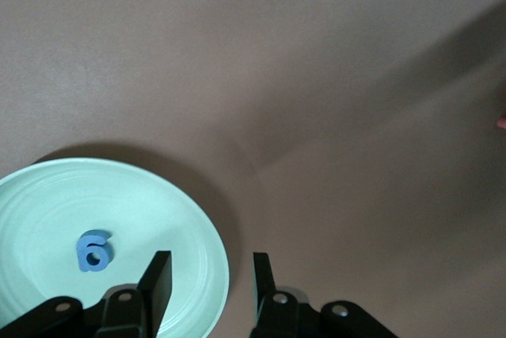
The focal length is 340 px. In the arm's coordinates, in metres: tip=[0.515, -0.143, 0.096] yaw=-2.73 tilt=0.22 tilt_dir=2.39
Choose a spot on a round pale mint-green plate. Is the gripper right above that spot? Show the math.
Round pale mint-green plate: pixel (31, 202)
Spot straight below the gripper: (207, 196)
Gap right in the picture: about -0.130 m
Gap up in the picture: about 0.004 m
Picture right, in the arm's axes = (cos(yaw), sin(yaw)) = (cos(-2.73), sin(-2.73)) = (-0.916, -0.400)
Picture up, in the arm's axes = (-sin(yaw), cos(yaw)) = (0.400, -0.916)
Move = gap right * picture right + gap up * picture up = -0.130 * (-0.916, -0.400) + 0.004 * (0.400, -0.916) = (0.121, 0.048) m
New position = tip + move = (0.515, -0.143) + (0.121, 0.048) = (0.636, -0.095) m
Distance to move = sqrt(0.121^2 + 0.048^2) = 0.130 m
Lined up (within 0.02 m)? 0.130 >= 0.02, so no
